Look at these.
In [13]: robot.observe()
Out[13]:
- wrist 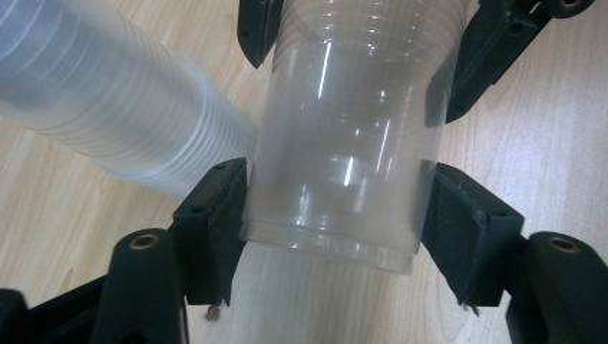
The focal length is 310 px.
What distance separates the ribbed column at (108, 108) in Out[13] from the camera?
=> Roughly 11.3 centimeters from the viewpoint.
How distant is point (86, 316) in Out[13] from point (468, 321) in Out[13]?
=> 18.4 centimeters or so.
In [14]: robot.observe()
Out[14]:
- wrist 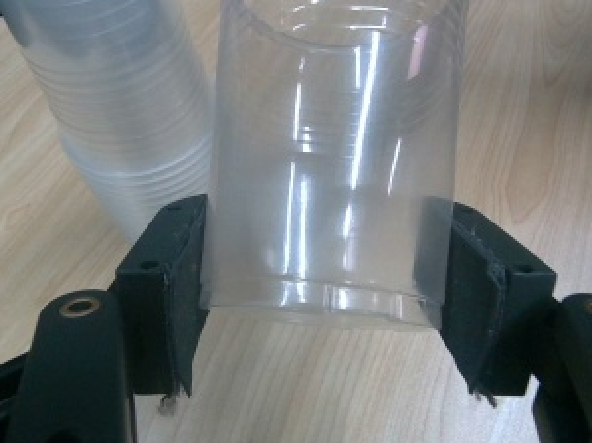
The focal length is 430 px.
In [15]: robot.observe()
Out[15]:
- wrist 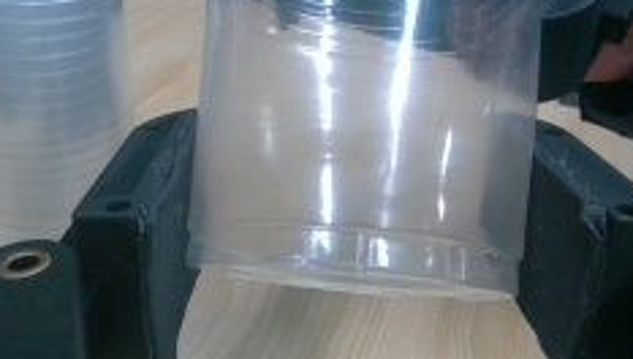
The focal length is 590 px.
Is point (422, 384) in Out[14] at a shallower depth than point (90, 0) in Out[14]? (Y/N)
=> N.
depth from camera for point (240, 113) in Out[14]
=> Maybe 8.4 centimeters.
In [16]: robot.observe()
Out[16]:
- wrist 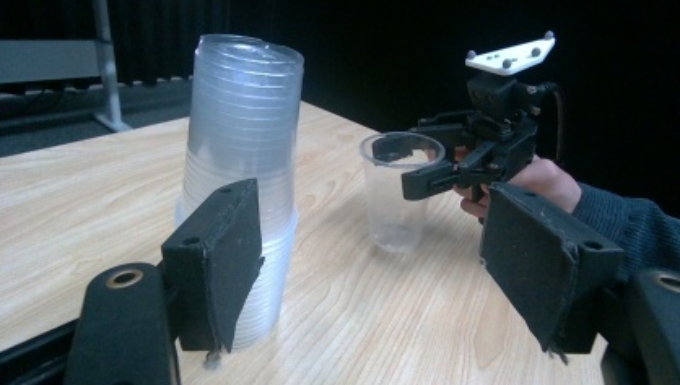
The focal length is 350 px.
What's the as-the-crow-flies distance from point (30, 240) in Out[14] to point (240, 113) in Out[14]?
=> Around 22.9 centimeters.
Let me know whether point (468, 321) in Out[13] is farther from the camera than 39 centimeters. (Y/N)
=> N.
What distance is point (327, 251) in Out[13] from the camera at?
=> Roughly 7.8 centimeters from the viewpoint.
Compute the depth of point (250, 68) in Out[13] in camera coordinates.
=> Approximately 27.7 centimeters.
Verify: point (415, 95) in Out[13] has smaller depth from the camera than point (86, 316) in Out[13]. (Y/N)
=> N.
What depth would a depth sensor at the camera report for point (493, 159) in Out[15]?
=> Roughly 8.5 centimeters.
